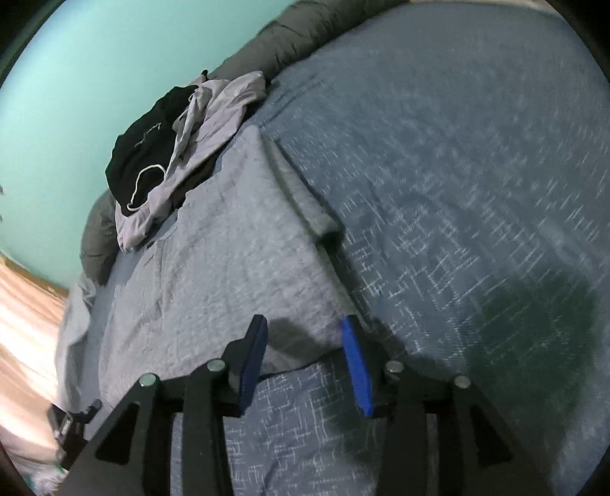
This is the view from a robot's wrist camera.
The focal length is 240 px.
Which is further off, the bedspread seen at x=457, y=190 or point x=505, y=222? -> bedspread seen at x=457, y=190
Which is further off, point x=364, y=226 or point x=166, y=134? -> point x=166, y=134
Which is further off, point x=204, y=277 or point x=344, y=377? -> point x=204, y=277
